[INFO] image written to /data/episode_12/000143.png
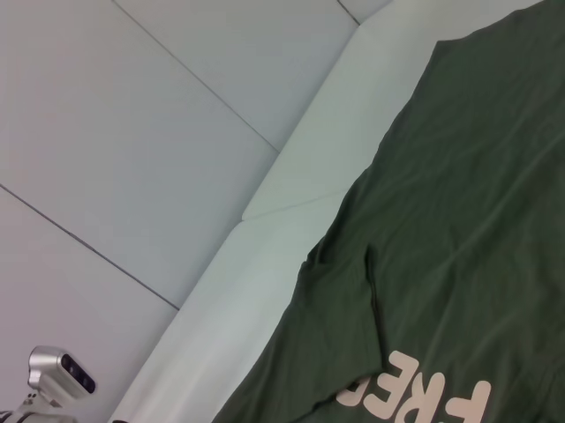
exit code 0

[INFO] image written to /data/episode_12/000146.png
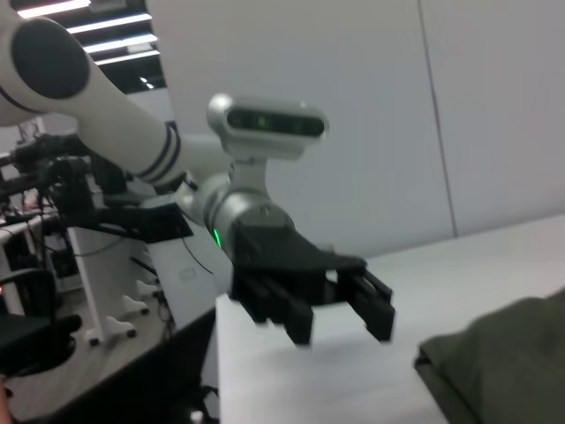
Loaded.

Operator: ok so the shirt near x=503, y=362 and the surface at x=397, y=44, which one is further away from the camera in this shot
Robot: surface at x=397, y=44
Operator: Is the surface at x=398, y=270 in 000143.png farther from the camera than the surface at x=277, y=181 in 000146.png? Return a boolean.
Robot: False
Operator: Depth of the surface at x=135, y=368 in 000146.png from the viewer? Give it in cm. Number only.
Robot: 67.7
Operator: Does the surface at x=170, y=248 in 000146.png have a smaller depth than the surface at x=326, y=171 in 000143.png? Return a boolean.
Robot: False
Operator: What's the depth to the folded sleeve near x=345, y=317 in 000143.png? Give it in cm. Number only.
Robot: 52.6
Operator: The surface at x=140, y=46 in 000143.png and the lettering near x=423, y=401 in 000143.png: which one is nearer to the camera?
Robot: lettering near x=423, y=401 in 000143.png
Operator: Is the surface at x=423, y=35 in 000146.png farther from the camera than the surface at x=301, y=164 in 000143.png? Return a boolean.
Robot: False
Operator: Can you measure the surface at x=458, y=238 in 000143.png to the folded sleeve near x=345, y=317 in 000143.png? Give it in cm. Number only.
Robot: 13.4
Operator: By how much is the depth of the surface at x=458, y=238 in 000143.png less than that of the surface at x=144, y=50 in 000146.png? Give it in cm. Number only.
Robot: 419.9
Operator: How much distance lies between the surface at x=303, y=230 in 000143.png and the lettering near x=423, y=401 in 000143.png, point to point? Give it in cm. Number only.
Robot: 40.9
